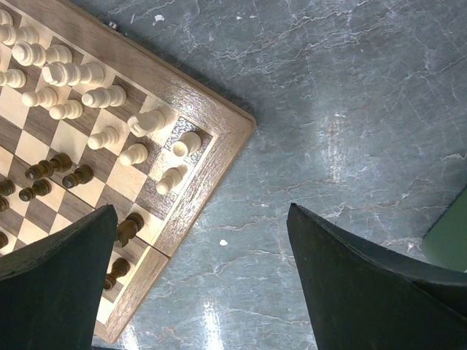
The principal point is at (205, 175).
**Could you estimate how far the dark pawn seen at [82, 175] is from the gripper's fingertips in each direction? Please give signed x, y, z in cm, where the axes are x right, y down, z forward.**
(-10.3, -1.8, 12.1)

